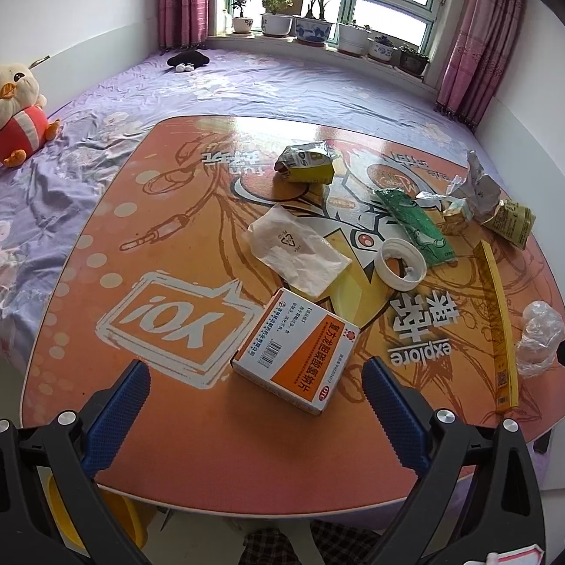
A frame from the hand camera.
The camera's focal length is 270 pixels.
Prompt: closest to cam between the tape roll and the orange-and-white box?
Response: The orange-and-white box.

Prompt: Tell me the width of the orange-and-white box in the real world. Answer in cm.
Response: 4.9 cm.

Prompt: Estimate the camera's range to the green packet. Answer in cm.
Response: 20.0 cm.

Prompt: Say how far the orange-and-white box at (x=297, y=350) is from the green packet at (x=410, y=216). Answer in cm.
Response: 16.4 cm.

